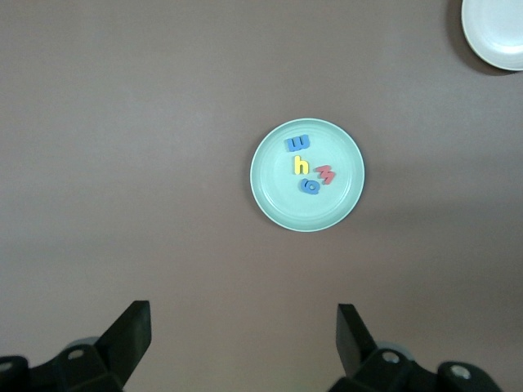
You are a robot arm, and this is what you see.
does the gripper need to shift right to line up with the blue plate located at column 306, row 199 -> yes
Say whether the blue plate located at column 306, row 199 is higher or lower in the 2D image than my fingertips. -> higher
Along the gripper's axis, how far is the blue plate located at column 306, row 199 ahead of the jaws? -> 0.423 m
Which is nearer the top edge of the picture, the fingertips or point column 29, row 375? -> the fingertips
